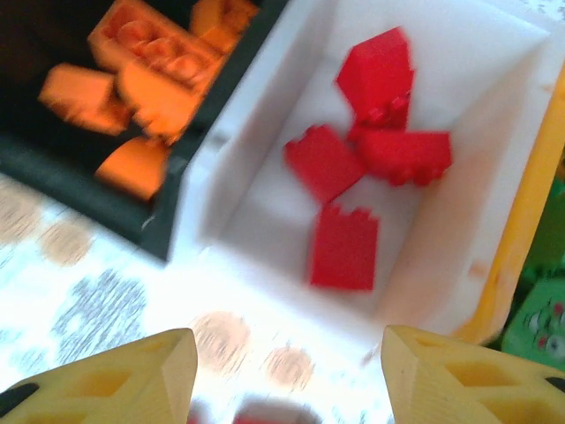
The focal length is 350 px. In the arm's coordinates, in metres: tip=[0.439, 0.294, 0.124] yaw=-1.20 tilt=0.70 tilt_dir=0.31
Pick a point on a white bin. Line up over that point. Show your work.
White bin: at (265, 97)
Spot straight below the gripper: (280, 326)
Gap right in the image ≈ -0.006 m
Gap up in the image ≈ 0.094 m
Image right, in the arm's axes = (cos(yaw), sin(yaw)) = (cos(-1.20), sin(-1.20)) = (0.362, -0.932)
Image up, in the arm's axes = (-sin(yaw), cos(yaw)) = (0.932, 0.362)
Move = gap right * image right + gap up * image up = -0.006 * (0.362, -0.932) + 0.094 * (0.932, 0.362) = (0.085, 0.040) m
Goal = tip + move = (0.439, 0.294) + (0.085, 0.040) = (0.524, 0.334) m
Distance to move = sqrt(0.085^2 + 0.040^2) = 0.094 m
Lined up to begin with (within 0.02 m)? 0.094 >= 0.02, so no
